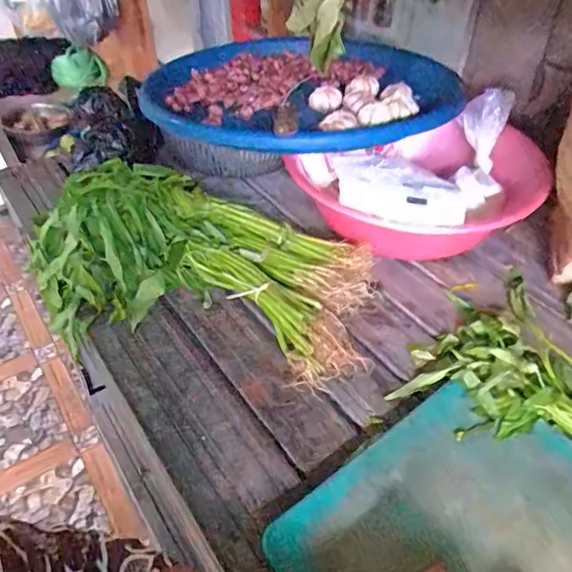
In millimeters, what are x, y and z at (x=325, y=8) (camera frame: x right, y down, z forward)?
(30, -209, 383)

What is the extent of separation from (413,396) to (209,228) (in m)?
0.34

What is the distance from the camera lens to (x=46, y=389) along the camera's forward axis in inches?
64.33

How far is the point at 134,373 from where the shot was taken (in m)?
0.57

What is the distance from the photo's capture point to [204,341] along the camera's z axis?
0.61 meters

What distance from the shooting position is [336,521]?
1.433ft

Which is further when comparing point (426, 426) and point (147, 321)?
point (147, 321)

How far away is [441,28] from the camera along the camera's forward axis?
1.07 m

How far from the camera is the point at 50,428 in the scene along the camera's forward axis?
1556 mm

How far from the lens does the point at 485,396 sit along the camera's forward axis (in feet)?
1.74

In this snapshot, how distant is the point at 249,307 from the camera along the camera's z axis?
2.049 ft

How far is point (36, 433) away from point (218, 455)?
50.92 inches

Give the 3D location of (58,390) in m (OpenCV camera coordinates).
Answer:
(-0.726, 0.333, 1.623)

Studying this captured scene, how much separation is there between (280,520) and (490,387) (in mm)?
258

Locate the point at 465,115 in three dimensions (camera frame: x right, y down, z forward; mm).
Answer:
(281, -266, 796)

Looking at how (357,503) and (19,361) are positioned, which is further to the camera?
(19,361)

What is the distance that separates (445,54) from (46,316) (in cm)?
160.5

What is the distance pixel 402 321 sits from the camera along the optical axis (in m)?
0.64

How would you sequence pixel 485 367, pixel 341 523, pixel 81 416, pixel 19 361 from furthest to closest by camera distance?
pixel 19 361, pixel 81 416, pixel 485 367, pixel 341 523

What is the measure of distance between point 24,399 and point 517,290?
1.52m

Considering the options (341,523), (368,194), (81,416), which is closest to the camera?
(341,523)

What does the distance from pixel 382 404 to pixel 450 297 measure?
0.644 ft

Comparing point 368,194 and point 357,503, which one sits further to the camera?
point 368,194
